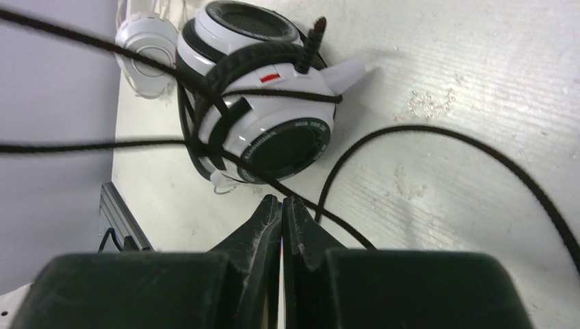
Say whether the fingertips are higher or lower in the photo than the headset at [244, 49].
Lower.
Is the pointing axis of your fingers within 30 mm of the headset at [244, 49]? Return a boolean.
false
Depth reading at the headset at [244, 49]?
Approximately 169 mm.
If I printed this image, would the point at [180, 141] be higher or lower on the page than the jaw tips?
Higher.
